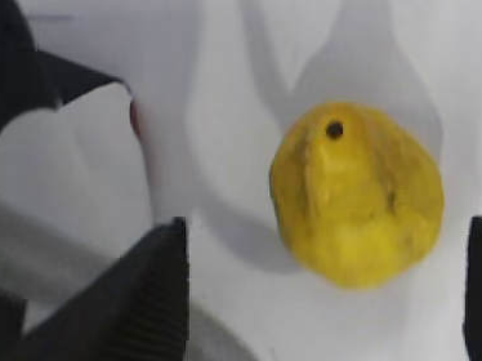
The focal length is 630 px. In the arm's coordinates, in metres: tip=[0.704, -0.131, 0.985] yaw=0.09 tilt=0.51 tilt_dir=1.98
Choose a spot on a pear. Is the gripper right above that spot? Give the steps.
Pear: at (355, 191)
Spot straight below the gripper: (367, 218)
Offset right in the picture ≈ -0.003 m
Offset up in the picture ≈ 0.010 m
Picture right, in the arm's axes = (cos(yaw), sin(yaw)) = (cos(0.09), sin(0.09)) = (0.996, 0.090)
Picture up, in the arm's axes = (-sin(yaw), cos(yaw)) = (-0.090, 0.996)
Move = offset right × picture right + offset up × picture up = -0.003 × (0.996, 0.090) + 0.010 × (-0.090, 0.996) = (-0.004, 0.010) m
Target = tip + move = (0.704, -0.131) + (-0.004, 0.010) = (0.700, -0.121) m
Length of the move = √((-0.004)² + 0.010²) = 0.011 m
Lined up (within 0.02 m)? 0.011 < 0.02, so yes
